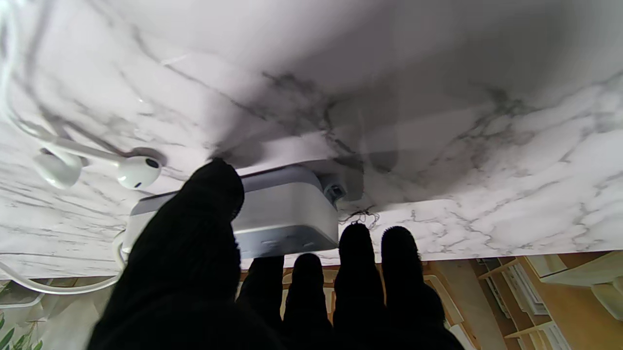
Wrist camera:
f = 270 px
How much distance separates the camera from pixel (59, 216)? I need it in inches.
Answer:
7 inches
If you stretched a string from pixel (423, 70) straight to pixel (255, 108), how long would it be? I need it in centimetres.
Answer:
5 centimetres
